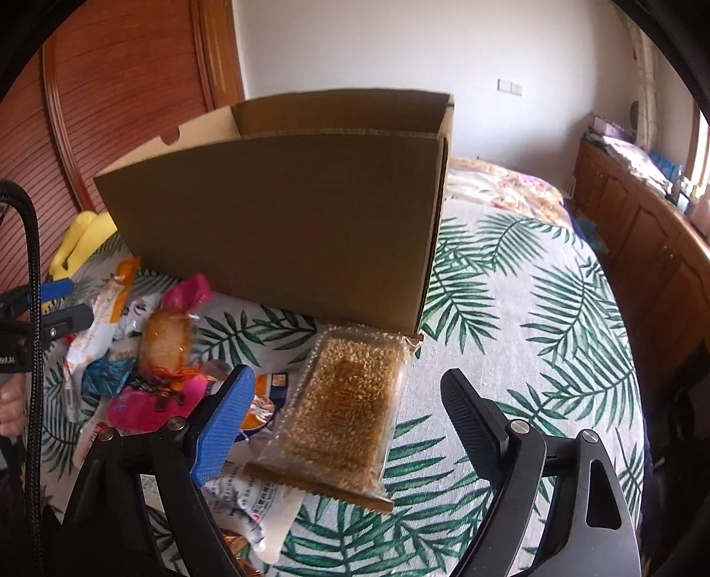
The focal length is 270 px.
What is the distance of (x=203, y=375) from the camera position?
137mm

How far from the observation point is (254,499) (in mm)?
90

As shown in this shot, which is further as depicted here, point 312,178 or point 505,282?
point 505,282

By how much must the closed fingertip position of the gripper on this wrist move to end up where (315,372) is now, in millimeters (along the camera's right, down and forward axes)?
(-17, 2, 3)

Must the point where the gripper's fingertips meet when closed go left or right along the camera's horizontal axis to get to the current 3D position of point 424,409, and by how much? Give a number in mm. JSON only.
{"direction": "right", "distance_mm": 40}

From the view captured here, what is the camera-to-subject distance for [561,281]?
0.19 metres

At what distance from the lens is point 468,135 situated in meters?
1.50

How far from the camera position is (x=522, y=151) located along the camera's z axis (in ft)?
4.64

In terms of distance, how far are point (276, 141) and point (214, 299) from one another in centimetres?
15.0

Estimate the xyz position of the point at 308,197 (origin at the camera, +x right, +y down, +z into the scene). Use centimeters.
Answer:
(-1.7, -4.1, 11.0)

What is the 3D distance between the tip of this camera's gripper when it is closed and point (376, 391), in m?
0.02

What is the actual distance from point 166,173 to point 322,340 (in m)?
0.14

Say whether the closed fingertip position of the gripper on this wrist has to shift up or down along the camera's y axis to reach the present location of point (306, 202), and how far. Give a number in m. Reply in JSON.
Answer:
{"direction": "up", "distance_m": 0.076}

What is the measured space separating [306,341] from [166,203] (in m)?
0.13

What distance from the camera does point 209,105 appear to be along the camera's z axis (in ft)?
2.88

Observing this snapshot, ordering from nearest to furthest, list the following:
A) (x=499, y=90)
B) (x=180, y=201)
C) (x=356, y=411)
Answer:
1. (x=356, y=411)
2. (x=180, y=201)
3. (x=499, y=90)

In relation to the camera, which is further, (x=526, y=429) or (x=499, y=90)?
(x=499, y=90)

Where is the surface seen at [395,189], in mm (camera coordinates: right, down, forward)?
(18, -39, 95)

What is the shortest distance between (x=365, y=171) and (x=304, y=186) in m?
0.03

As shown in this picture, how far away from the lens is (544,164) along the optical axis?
55.37 inches

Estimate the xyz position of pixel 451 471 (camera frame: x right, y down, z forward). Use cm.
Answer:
(5.3, 8.9, 11.0)

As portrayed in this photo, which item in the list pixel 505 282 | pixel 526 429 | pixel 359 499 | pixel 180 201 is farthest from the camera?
pixel 505 282

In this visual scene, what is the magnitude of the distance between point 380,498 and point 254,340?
12.7cm

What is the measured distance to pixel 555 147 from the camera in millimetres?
1269

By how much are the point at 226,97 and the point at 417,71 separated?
1.36 meters

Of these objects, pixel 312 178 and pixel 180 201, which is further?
pixel 180 201

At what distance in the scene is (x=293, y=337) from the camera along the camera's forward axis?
175 millimetres
